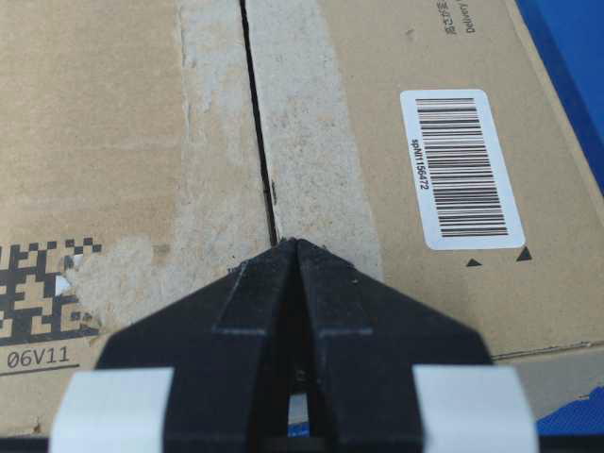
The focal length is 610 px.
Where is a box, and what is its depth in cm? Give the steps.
Location: (336, 61)
Edges: (275, 224), (594, 183)
Size in the image = √((594 - 275)² + (224 - 183)²) = 322 px
True size ≈ 9.6 cm
Distance = focal length × true size / size in the image = 610 × 9.6 / 322 = 18.2 cm
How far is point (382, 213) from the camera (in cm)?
17.3
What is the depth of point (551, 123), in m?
0.192
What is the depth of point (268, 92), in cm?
19.2
